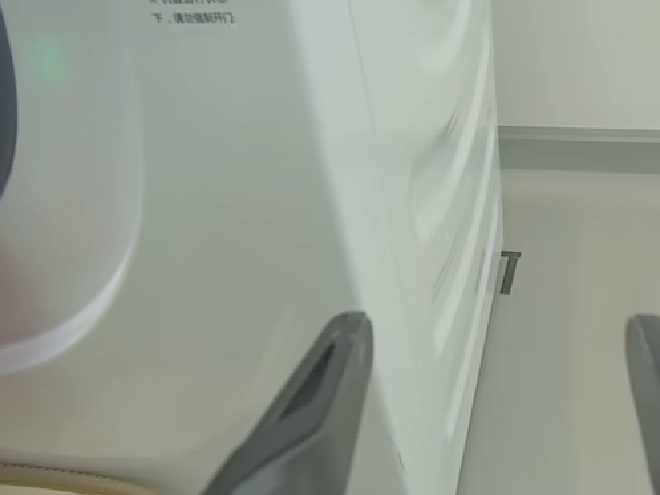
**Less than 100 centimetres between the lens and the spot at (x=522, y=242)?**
Yes.

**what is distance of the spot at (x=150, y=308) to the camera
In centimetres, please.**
34.1

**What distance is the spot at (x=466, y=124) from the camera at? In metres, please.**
0.565

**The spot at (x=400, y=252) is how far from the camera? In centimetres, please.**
36.2

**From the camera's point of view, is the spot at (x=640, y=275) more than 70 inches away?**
No.

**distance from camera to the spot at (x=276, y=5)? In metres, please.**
0.236

